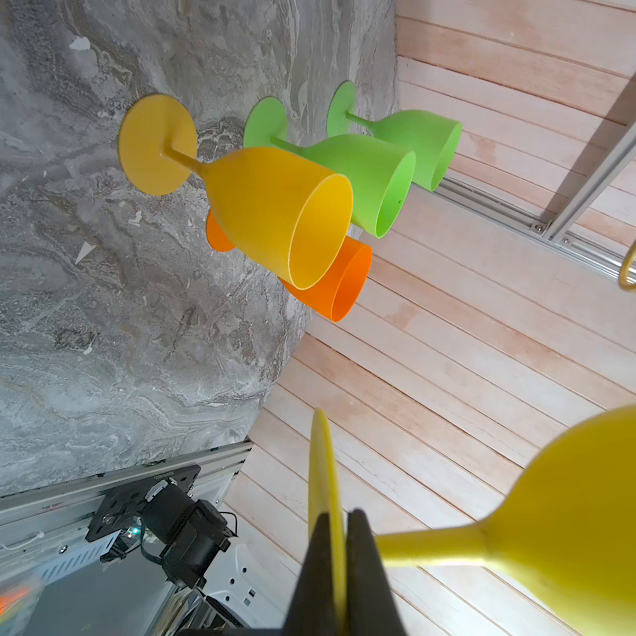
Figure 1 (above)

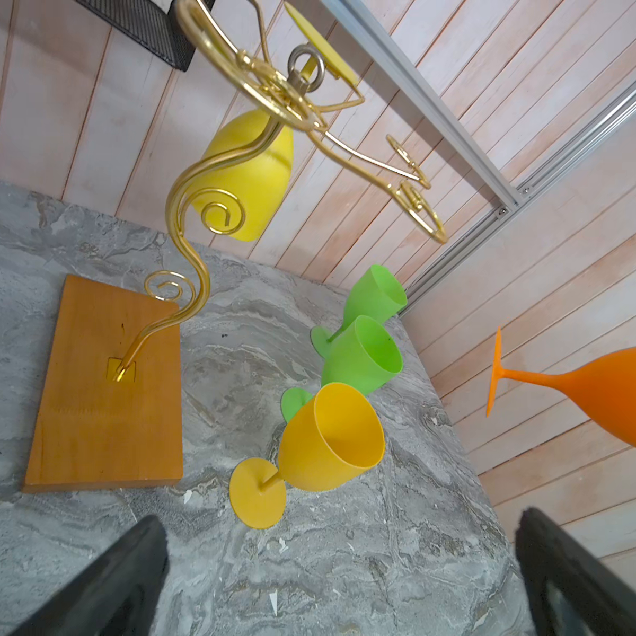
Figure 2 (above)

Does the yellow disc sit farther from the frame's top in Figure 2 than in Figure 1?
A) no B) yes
B
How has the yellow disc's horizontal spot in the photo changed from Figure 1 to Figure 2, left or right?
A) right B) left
A
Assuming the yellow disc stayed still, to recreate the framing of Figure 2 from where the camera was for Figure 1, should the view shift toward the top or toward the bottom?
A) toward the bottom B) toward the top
B
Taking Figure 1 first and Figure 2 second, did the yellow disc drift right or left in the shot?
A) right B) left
A
